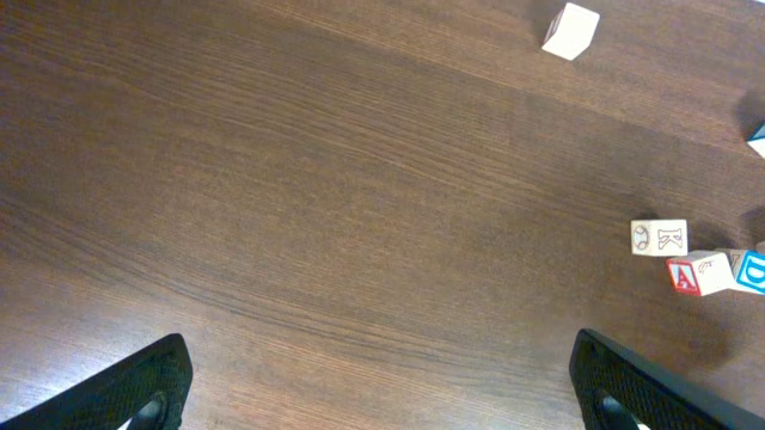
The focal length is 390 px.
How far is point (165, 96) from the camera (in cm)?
34.5
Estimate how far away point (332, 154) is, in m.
0.347
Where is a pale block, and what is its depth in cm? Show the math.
Pixel: (699, 270)
Edges: (694, 251), (707, 294)
Apparent size = √((707 - 694)² + (294 - 251)²) = 45 px
Actual size ≈ 3.7 cm
Distance from the camera = focal length × actual size / apparent size = 390 × 3.7 / 45 = 32.1 cm
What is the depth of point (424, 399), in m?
0.342
